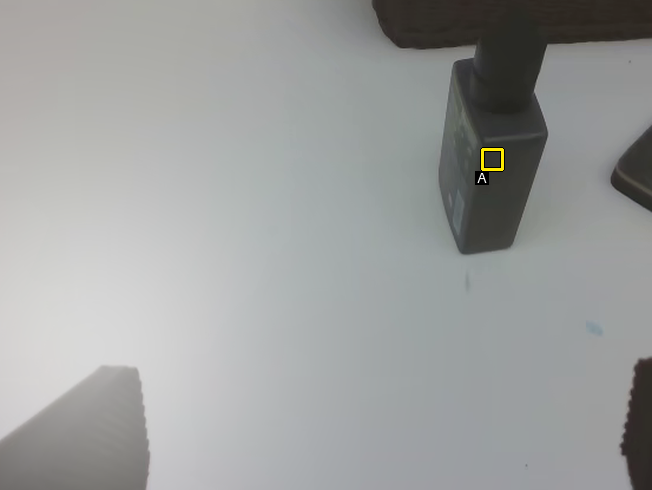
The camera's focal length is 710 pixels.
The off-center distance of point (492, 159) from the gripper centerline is 0.058 meters right.
